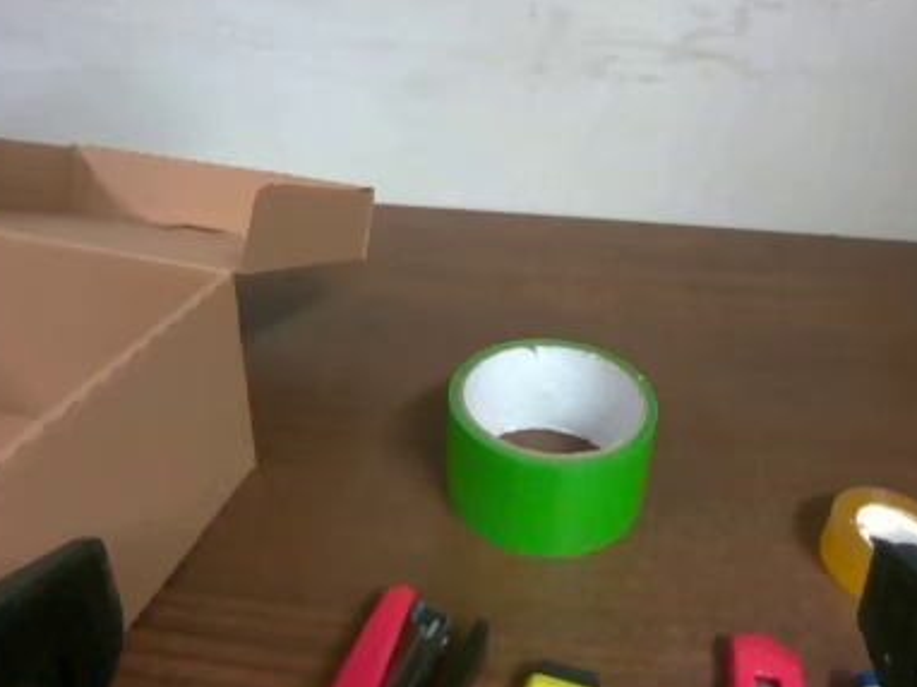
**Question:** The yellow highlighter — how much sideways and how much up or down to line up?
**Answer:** 19 millimeters right and 151 millimeters down.

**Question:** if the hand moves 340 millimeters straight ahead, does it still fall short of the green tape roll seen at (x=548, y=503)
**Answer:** No.

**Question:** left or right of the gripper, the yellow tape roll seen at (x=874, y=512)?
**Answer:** Right.

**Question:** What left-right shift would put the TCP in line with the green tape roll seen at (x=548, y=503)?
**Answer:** 19 millimeters right.

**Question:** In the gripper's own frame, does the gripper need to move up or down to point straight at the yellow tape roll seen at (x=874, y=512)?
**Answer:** Down.

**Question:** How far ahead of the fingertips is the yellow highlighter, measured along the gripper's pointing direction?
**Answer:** 109 millimeters.

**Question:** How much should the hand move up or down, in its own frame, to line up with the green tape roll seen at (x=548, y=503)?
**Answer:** 129 millimeters down.

